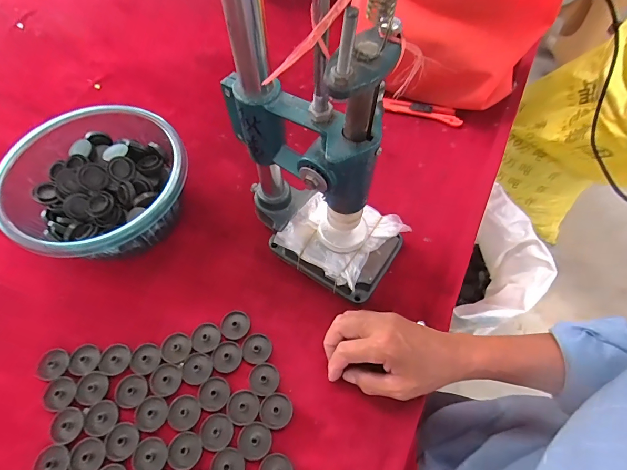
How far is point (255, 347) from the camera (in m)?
0.399
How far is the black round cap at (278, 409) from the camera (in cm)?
37.0
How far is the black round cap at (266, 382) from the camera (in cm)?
38.7
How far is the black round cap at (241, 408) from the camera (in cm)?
36.9
